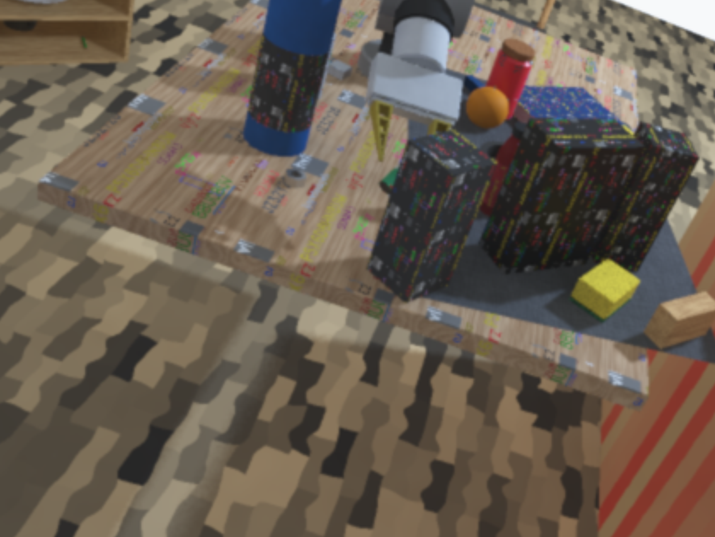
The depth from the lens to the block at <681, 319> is 108.4 centimetres.
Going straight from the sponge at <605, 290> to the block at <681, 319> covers 10.6 centimetres.
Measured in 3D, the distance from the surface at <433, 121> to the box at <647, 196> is 31.6 centimetres.
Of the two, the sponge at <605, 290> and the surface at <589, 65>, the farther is the surface at <589, 65>.
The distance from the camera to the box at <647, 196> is 116.4 centimetres.
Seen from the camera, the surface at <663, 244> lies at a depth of 132.9 centimetres.
